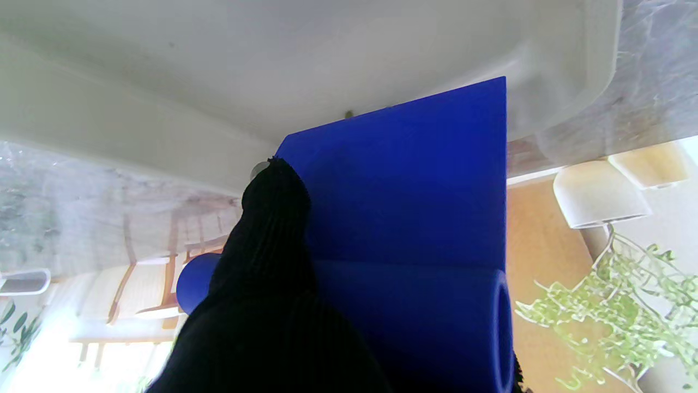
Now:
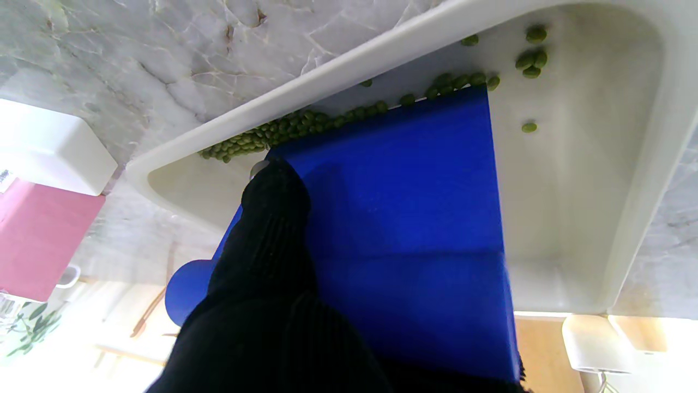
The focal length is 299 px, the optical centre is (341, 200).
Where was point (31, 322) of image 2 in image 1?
[17, 334]
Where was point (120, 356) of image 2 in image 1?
[102, 343]
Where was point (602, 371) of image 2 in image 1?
[607, 222]
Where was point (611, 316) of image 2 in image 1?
[611, 157]
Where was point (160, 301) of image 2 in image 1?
[128, 279]
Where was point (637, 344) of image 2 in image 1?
[647, 179]
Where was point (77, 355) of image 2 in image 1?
[63, 353]
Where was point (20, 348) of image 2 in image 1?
[12, 361]
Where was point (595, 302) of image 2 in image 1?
[580, 86]
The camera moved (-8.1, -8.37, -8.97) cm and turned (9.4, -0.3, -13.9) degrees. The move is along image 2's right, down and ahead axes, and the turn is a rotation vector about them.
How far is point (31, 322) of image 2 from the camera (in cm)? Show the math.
Same point in image 1: (17, 334)
Lens distortion: too large to triangulate
Depth ≈ 86.8 cm
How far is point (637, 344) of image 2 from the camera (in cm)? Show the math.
Same point in image 1: (647, 179)
Lens distortion: small
Without the rotation = (647, 179) rotated by (-9.4, 0.3, 13.9) degrees = (647, 304)
Shift in y = 304 − 344 = -40 px
Pixels from centre = 304 − 200 = 104 px
Depth = (focal length × move down − pixels from centre × move ahead) ÷ shift = (299 × (-8.37) − 104 × (-8.97)) ÷ (-40) = (-2502.63 − (-932.88)) ÷ (-40) = -1569.75 ÷ (-40) = 39.2 cm
